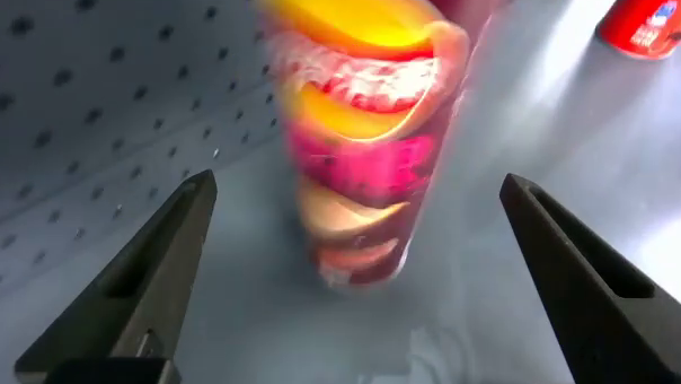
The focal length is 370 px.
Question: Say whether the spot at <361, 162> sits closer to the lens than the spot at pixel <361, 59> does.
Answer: no

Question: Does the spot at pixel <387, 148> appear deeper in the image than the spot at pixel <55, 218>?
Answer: no

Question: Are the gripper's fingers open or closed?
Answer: The gripper's fingers are open, with a wide gap between them.

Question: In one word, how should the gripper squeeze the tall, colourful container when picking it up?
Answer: Gently

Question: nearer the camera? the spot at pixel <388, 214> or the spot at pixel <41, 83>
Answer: spot at pixel <388, 214>

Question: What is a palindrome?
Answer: A palindrome is a word or phrase that reads the same forwards and backwards.

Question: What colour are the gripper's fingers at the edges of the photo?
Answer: Dark grey or black

